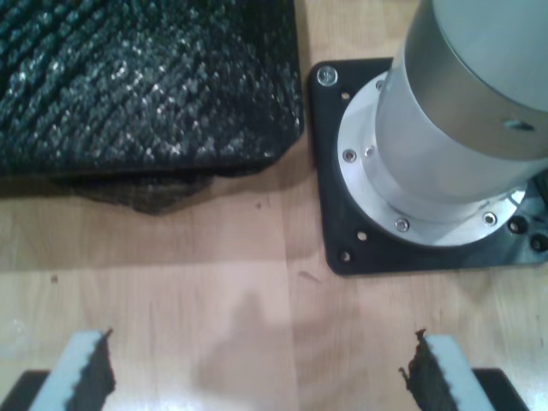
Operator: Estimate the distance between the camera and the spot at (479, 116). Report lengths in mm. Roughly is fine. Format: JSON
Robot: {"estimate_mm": 199}
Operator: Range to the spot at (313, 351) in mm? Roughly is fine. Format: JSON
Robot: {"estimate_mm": 314}
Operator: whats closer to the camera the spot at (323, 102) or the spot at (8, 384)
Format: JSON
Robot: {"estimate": "spot at (8, 384)"}
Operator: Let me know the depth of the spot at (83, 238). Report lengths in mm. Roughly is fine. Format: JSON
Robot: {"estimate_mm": 327}
